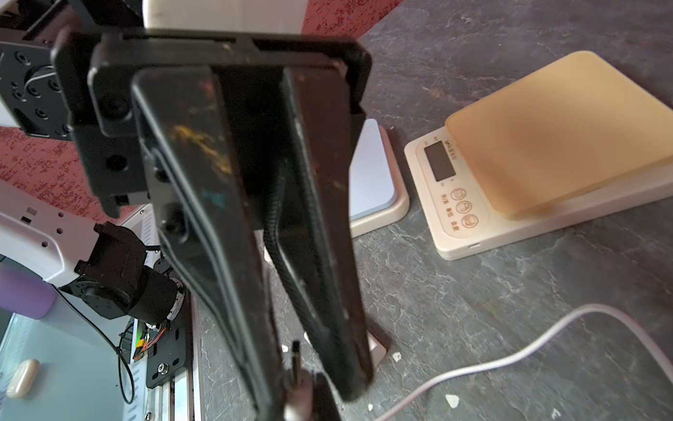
what depth is point (522, 22) at 428 millimetres
As seen in the photo, which lies farther from the camera: point (215, 228) or point (21, 124)? point (21, 124)
Of the two, point (572, 363) and point (214, 103), which is closest to the camera? point (214, 103)
depth from camera for point (218, 263) 66 millimetres
Where along the depth axis is point (132, 414), counting from the camera? 374 millimetres
How far is point (214, 103) located from point (572, 363)? 272 millimetres
what's the real distance point (215, 228) to point (522, 22) 484 millimetres
